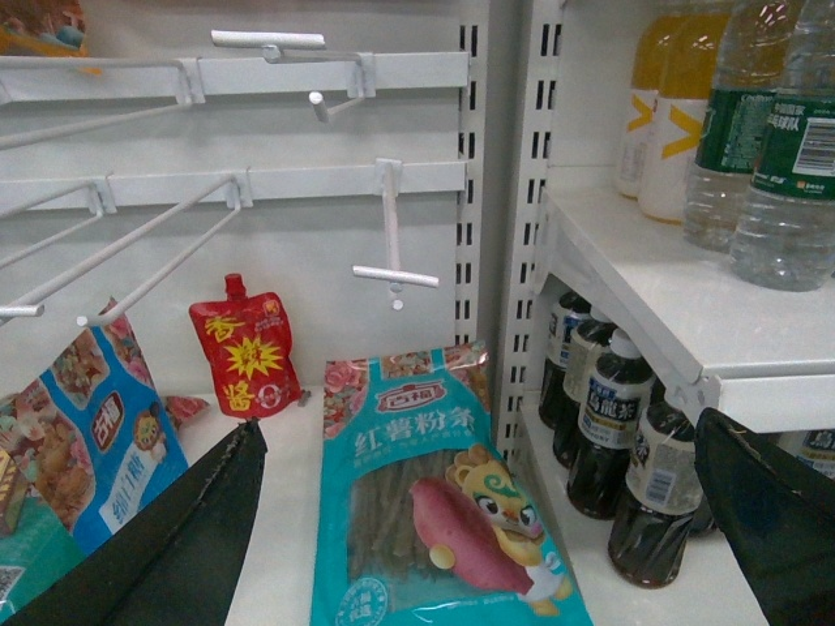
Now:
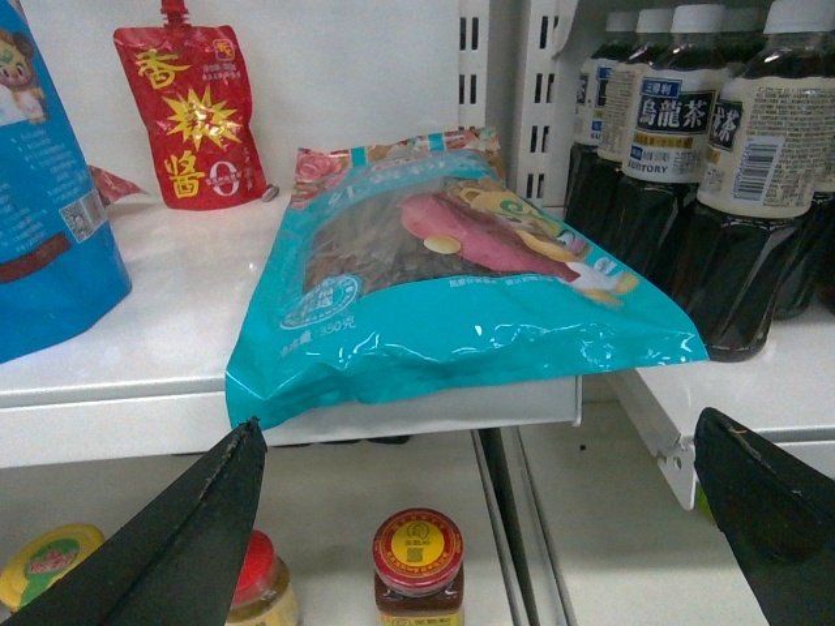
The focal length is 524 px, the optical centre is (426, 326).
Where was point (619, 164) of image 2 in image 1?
[578, 407]
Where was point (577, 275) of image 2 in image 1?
[531, 584]
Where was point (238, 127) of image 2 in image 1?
[280, 358]
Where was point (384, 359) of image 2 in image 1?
out of view
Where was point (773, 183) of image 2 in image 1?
[671, 497]
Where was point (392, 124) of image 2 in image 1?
[401, 338]
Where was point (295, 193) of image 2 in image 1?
[326, 412]
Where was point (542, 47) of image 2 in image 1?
[522, 281]
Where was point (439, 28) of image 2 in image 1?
[439, 271]
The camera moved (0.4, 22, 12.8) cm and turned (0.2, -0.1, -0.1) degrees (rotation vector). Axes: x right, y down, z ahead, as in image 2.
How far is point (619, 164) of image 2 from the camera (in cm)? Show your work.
Match in image 1: (578, 407)
Lens distortion: small
Without the rotation = (578, 407) rotated by (-0.2, 0.1, 0.1) degrees = (579, 409)
Disparity in y = 409 - 164 = 245 px
Pixels from centre = 409 - 326 = 83 px
Depth = (focal length * move down - pixels from centre * move ahead) / disparity = (524 * 22 - 83 * 12.8) / 245 = (11528 - 1062.4) / 245 = 10465.6 / 245 = 42.7 cm
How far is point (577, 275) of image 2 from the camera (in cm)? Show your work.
Match in image 1: (531, 584)
Lens distortion: small
Without the rotation = (531, 584) rotated by (-0.2, 0.1, 0.1) degrees = (532, 587)
Disparity in y = 587 - 275 = 312 px
Pixels from centre = 587 - 326 = 261 px
Depth = (focal length * move down - pixels from centre * move ahead) / disparity = (524 * 22 - 261 * 12.8) / 312 = (11528 - 3340.8) / 312 = 8187.2 / 312 = 26.2 cm
